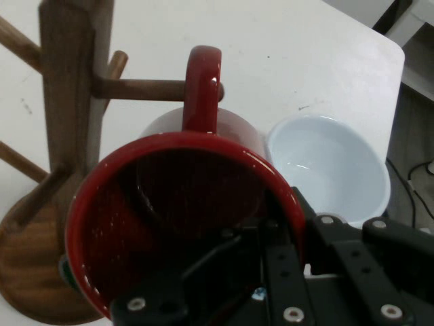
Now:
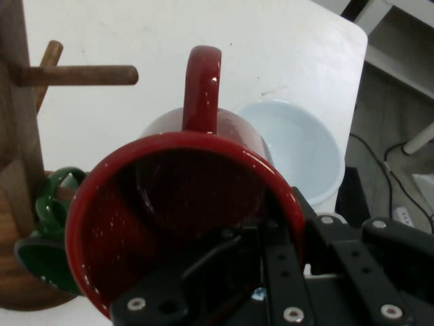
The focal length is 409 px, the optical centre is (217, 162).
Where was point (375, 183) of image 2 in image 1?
[398, 202]
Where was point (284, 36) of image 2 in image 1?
[321, 50]
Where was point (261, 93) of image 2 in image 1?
[298, 107]
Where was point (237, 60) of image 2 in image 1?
[274, 72]
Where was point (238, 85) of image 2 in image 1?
[275, 99]
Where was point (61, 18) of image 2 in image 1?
hidden
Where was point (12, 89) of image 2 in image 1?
[91, 101]
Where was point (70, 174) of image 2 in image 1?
hidden
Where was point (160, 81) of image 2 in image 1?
hidden
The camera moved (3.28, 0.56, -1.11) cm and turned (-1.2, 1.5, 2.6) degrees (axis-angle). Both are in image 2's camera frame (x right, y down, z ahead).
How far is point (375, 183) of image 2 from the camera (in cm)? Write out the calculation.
Match in image 1: (398, 202)
Lens distortion: small
Corrected for the turn = (398, 202) rotated by (1.2, -1.5, -2.6) degrees = (386, 185)
Shift in x = 386 - 375 = 11 px
Pixels from centre = 386 - 217 = 169 px
Depth = (focal length * move right - pixels from centre * move ahead) / shift = (409 * 3.28 - 169 * (-1.11)) / 11 = (1341.52 - (-187.59)) / 11 = 1529.11 / 11 = 139.0 cm
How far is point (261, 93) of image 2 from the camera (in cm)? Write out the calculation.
Match in image 1: (298, 107)
Lens distortion: small
Corrected for the turn = (298, 107) rotated by (1.2, -1.5, -2.6) degrees = (284, 95)
Shift in x = 284 - 261 = 23 px
Pixels from centre = 284 - 217 = 67 px
Depth = (focal length * move right - pixels from centre * move ahead) / shift = (409 * 3.28 - 67 * (-1.11)) / 23 = (1341.52 - (-74.37)) / 23 = 1415.89 / 23 = 61.6 cm
